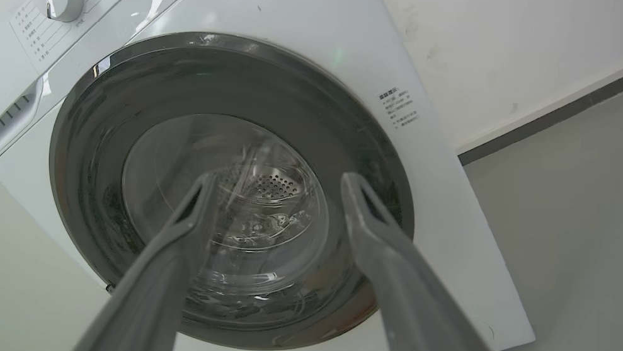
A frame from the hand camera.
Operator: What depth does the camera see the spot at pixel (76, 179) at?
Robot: 0.402 m.
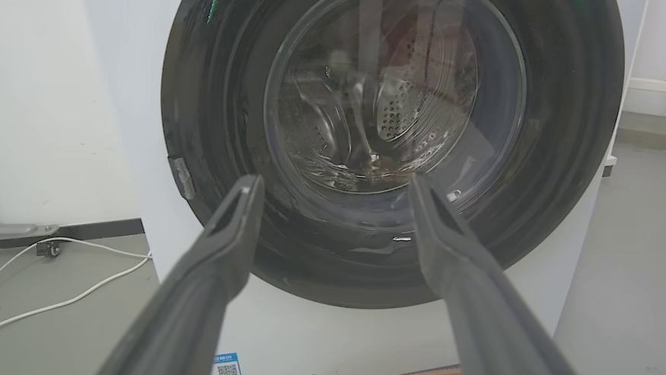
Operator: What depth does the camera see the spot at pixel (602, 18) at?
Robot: 0.351 m.
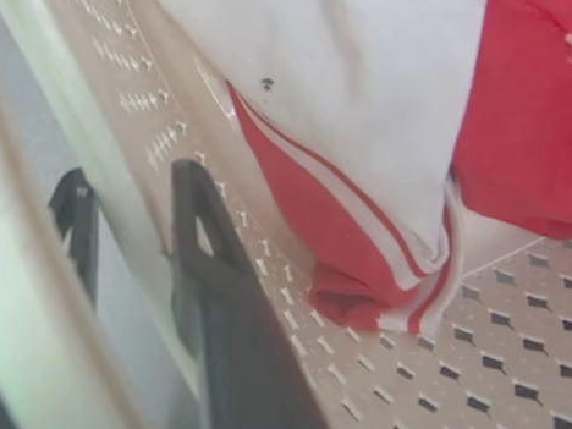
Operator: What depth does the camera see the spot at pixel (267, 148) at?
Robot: 0.216 m.
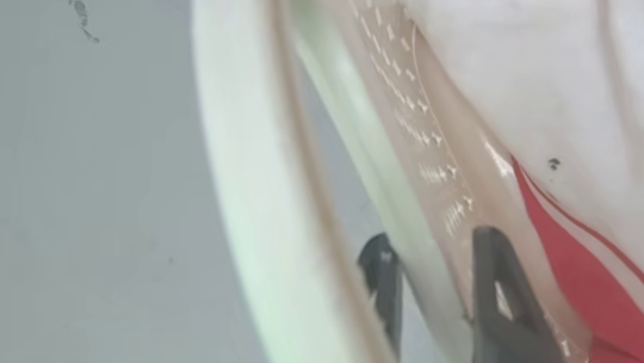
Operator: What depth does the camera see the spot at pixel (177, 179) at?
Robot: 0.480 m.
